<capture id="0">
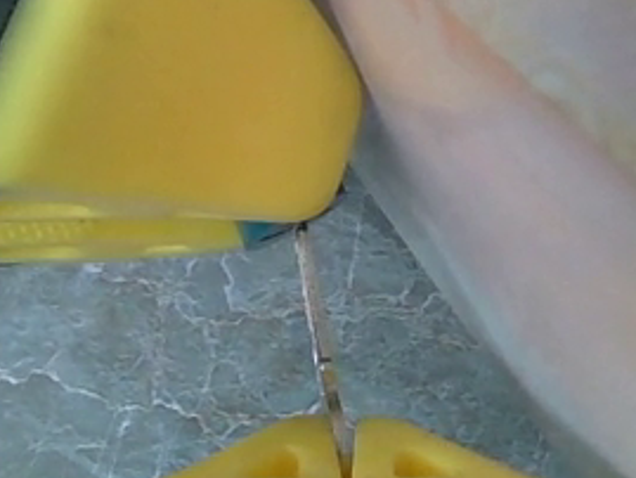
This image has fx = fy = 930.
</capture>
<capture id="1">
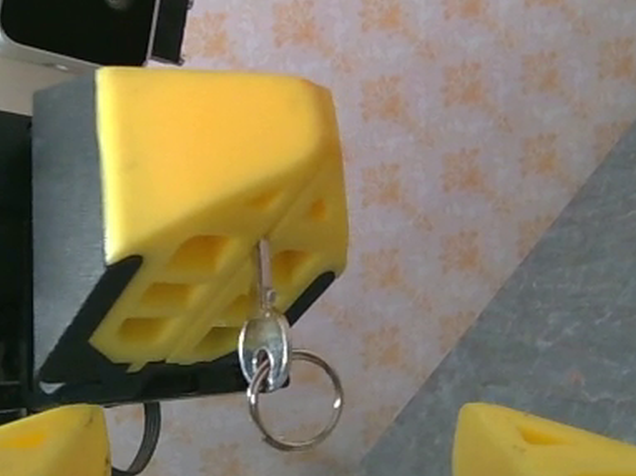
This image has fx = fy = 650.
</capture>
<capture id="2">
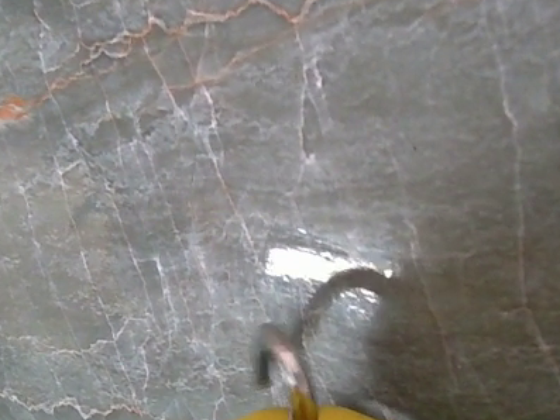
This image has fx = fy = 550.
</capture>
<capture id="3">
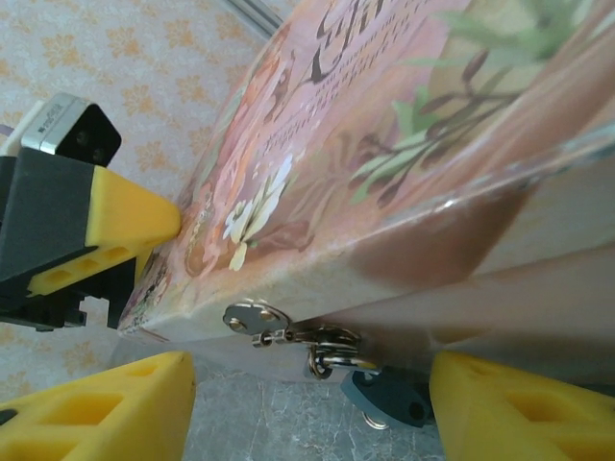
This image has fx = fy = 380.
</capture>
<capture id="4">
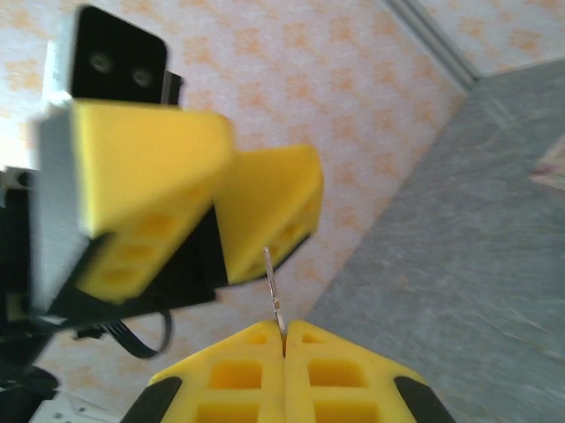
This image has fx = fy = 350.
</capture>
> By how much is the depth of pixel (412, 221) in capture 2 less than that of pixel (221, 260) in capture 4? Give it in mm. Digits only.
56
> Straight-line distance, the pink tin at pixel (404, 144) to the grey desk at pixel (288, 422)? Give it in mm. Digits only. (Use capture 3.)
164
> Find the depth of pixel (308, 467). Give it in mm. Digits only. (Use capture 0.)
84
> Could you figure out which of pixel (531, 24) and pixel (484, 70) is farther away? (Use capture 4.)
pixel (484, 70)
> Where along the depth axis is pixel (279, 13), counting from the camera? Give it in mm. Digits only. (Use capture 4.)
638
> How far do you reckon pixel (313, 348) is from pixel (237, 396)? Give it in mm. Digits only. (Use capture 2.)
26
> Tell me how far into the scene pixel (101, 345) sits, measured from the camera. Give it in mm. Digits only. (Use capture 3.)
635
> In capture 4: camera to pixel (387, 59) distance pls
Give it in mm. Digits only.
706
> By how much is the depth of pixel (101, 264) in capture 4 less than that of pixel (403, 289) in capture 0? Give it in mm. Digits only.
106
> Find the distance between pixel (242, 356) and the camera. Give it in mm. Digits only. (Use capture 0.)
200
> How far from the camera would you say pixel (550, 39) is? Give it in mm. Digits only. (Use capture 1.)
725
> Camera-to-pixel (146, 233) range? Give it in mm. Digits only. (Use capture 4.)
85
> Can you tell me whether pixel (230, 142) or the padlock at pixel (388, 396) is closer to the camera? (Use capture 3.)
padlock at pixel (388, 396)
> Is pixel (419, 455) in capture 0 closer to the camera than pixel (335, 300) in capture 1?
yes
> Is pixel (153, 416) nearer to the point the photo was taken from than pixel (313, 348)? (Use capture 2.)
no
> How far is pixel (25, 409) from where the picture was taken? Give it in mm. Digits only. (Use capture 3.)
66
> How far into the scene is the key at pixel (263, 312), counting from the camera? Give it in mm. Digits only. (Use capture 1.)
125
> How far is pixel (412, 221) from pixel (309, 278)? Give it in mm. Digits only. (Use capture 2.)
24
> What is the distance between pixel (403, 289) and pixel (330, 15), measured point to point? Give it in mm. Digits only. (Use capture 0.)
106
